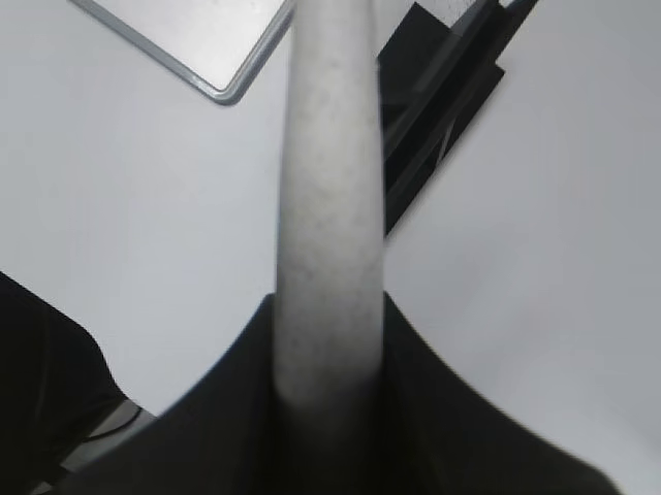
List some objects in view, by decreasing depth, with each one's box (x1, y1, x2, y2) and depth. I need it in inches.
- silver metal frame: [70, 0, 294, 105]; 13.5 in
- black plastic stand: [379, 0, 537, 232]; 9.2 in

